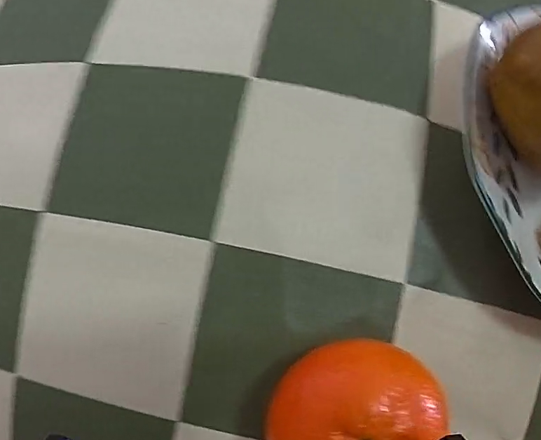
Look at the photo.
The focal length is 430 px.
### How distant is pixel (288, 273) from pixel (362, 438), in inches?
Approx. 2.8 in

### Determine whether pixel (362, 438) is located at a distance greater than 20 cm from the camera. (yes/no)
No

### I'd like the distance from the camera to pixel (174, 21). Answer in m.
Approx. 0.187 m

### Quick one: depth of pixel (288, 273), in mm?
Approx. 166 mm

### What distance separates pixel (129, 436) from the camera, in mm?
Approx. 154 mm

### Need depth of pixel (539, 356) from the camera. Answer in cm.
Approx. 16.2 cm

